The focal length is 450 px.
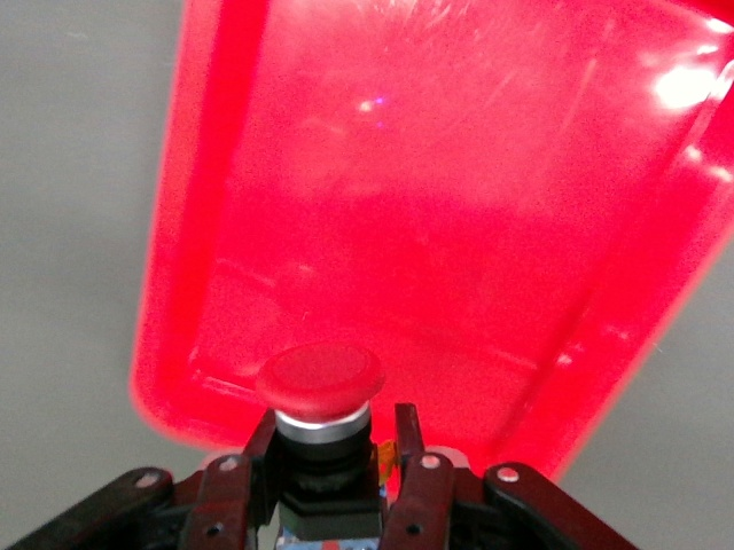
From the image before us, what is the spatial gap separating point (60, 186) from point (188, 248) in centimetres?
8.2

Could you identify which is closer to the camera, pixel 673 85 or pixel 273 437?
pixel 273 437

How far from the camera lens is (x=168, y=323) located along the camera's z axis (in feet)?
0.831

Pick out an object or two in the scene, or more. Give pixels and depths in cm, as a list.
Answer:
- red button [321,385]: 12.2 cm

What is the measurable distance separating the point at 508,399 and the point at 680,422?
119 millimetres

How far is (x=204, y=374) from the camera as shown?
29.1 cm

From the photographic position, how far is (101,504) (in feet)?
0.328

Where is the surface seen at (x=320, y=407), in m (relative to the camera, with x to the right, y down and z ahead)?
(-0.013, 0.033, 0.116)

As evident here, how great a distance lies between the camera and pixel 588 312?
0.260 meters

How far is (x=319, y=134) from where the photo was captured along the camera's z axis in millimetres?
229

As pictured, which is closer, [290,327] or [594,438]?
[290,327]

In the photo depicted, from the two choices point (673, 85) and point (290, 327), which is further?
point (290, 327)

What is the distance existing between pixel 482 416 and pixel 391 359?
0.075 metres

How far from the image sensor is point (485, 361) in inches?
10.97

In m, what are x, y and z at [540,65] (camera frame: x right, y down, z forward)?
(0.082, -0.103, 0.212)

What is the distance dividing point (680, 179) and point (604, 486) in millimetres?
223

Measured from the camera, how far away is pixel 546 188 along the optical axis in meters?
0.235

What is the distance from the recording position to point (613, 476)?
12.41 inches
